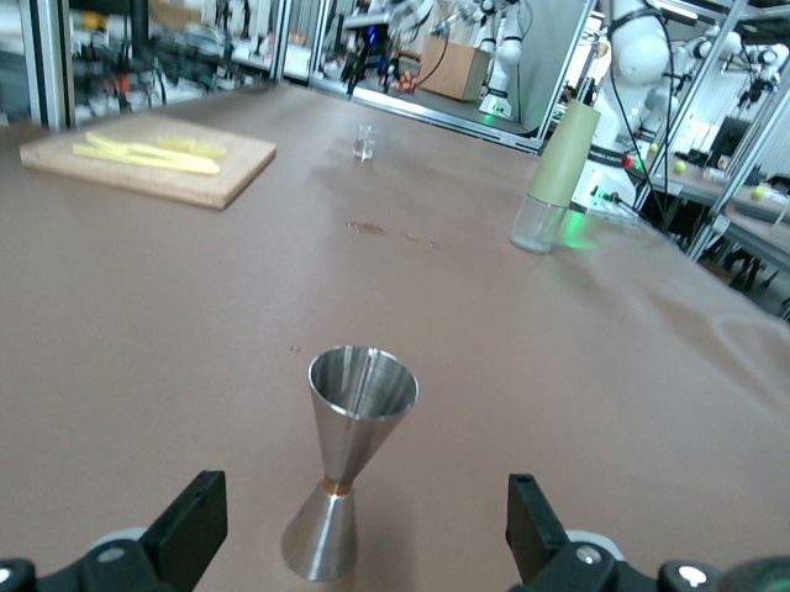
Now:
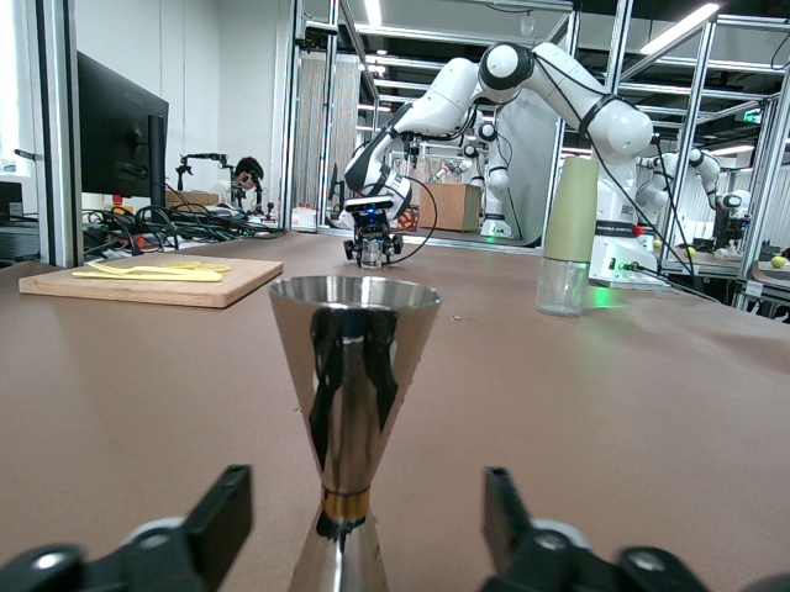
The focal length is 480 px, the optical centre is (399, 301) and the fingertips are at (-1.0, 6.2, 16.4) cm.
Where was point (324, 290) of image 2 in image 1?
[340, 375]
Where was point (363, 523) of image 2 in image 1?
[351, 493]
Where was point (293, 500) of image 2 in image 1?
[293, 441]
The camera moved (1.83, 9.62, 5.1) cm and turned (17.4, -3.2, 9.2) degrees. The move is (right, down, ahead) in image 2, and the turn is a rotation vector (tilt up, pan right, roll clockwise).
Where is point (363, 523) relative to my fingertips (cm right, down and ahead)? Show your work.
Match in image 1: (351, 493)
Lens distortion: small
Corrected for the turn = (351, 493) rotated by (-17.4, 3.2, -9.2) degrees = (422, 696)
Disparity in y = 696 − 523 = 173 px
Pixels from centre = 696 − 301 = 395 px
Depth = (focal length × move down − pixels from centre × move ahead) / disparity = (480 × 9.62 − 395 × 5.1) / 173 = (4617.6 − 2014.5) / 173 = 2603.1 / 173 = 15.0 cm
Right of the camera = (x − centre x) × depth / focal length = (363 − 399) × 15.0 / 480 = -1.1 cm
Down from the camera = (y − centre y) × depth / focal length = (523 − 301) × 15.0 / 480 = 6.9 cm
Offset = (right, down, depth) − fingertips = (-1.1, 6.9, 15.0) − (-1.0, 6.2, 16.4) = (-0.1, 0.7, -1.4) cm
Would the fingertips close on that exact spot? yes
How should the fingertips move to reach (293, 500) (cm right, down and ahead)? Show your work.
Match in image 1: (293, 441)
Lens distortion: small
Corrected for the turn = (293, 441) rotated by (-17.4, 3.2, -9.2) degrees = (346, 634)
Disparity in y = 634 − 500 = 134 px
Pixels from centre = 634 − 301 = 333 px
Depth = (focal length × move down − pixels from centre × move ahead) / disparity = (480 × 9.62 − 333 × 5.1) / 134 = (4617.6 − 1698.3) / 134 = 2919.3 / 134 = 21.8 cm
Right of the camera = (x − centre x) × depth / focal length = (293 − 399) × 21.8 / 480 = -4.8 cm
Down from the camera = (y − centre y) × depth / focal length = (500 − 301) × 21.8 / 480 = 9.0 cm
Offset = (right, down, depth) − fingertips = (-4.8, 9.0, 21.8) − (-1.0, 6.2, 16.4) = (-3.8, 2.8, 5.4) cm
Would the fingertips close on that exact spot? no
